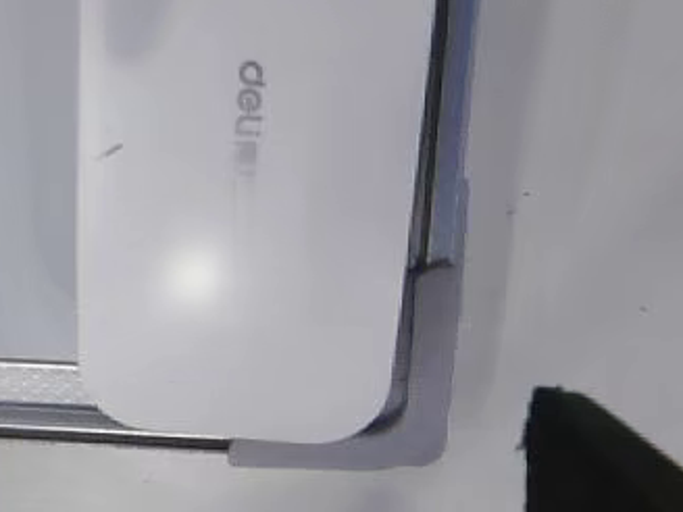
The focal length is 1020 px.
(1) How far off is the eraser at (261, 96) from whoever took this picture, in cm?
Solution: The range from the camera to the eraser at (261, 96) is 18.0 centimeters.
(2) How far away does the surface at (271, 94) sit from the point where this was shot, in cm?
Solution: Relative to the camera, the surface at (271, 94) sits at a depth of 18.0 centimeters.
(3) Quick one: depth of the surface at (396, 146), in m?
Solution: The surface at (396, 146) sits 0.184 meters from the camera.
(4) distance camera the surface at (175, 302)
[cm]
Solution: The z-distance from the camera to the surface at (175, 302) is 19.2 centimeters.
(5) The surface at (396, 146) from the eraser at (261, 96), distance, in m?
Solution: The eraser at (261, 96) lies at a distance from the surface at (396, 146) of about 0.026 meters.
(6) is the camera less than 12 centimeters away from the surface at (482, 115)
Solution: No.
